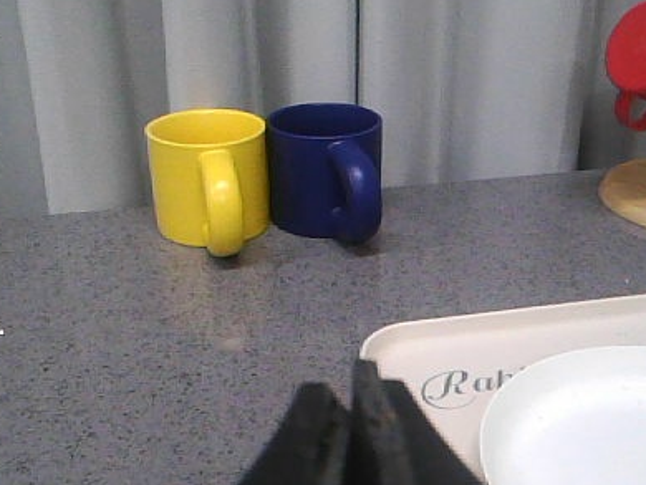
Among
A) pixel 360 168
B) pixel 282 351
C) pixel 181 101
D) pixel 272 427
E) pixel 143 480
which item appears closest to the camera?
pixel 143 480

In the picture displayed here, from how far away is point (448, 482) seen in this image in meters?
0.086

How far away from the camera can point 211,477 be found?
1.256ft

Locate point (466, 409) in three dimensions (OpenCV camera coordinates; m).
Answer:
(0.075, 0.088, 0.423)

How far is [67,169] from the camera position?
65.3cm

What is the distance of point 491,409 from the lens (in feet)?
1.293

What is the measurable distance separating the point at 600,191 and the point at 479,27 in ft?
0.546

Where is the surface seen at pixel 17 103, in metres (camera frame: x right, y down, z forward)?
(-0.240, -0.110, 0.652)

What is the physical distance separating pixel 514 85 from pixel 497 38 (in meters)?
0.043

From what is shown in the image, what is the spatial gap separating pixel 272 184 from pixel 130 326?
0.171 m

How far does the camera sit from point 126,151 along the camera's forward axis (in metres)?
0.670

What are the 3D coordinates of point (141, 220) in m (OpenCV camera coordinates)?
(-0.145, -0.017, 0.655)

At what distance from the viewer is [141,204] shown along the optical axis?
693 millimetres

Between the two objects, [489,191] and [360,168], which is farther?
[489,191]

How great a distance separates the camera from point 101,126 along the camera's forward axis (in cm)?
64.9

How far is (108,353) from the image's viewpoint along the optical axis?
1.579 feet

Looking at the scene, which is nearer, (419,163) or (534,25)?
(534,25)

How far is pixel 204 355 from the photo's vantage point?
477mm

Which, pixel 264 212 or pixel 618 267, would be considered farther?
pixel 264 212

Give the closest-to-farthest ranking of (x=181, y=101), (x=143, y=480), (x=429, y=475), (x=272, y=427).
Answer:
(x=429, y=475), (x=143, y=480), (x=272, y=427), (x=181, y=101)

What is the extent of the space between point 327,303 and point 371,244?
3.61 inches

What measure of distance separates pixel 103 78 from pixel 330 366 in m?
0.315

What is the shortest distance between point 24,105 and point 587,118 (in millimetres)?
475
